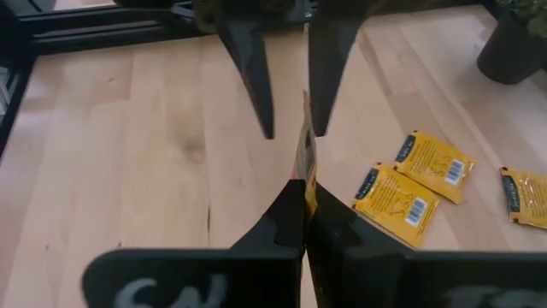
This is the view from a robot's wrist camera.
lens-to-surface at (401, 204) distance: 28.6 cm
camera-nearest of the surface at (139, 192) and the surface at (285, 200): the surface at (285, 200)
distance from the surface at (139, 164) to the surface at (139, 192): 3.4 cm
